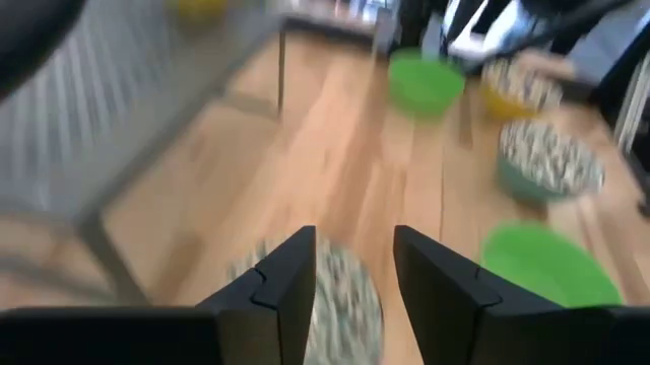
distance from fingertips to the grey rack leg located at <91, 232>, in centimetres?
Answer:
Estimated at 15.4 centimetres.
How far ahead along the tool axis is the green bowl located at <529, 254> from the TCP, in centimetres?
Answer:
About 19.3 centimetres along the axis.
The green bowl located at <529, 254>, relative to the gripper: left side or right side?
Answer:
Right, no doubt.
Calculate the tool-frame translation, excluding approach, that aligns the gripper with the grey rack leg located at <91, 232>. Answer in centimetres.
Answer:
Move the gripper 13.9 centimetres left and 2.9 centimetres down.
